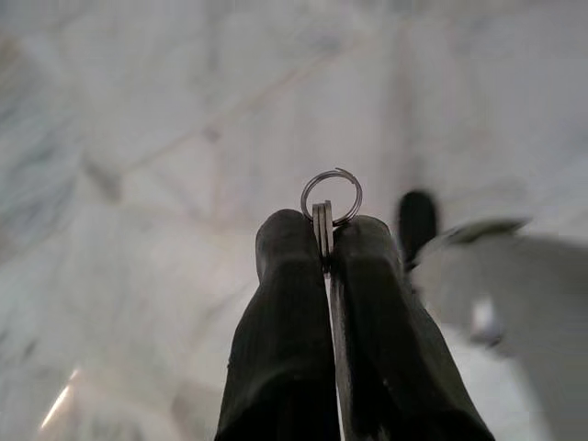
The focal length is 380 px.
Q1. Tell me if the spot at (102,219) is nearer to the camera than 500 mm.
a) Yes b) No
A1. b)

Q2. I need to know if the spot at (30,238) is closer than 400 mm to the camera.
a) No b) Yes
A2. a)

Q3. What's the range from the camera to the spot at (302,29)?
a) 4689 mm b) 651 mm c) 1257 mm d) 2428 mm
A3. b)

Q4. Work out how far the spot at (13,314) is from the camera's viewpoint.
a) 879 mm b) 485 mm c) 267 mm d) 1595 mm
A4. a)

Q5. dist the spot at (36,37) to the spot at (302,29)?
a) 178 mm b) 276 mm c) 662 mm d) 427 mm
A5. c)

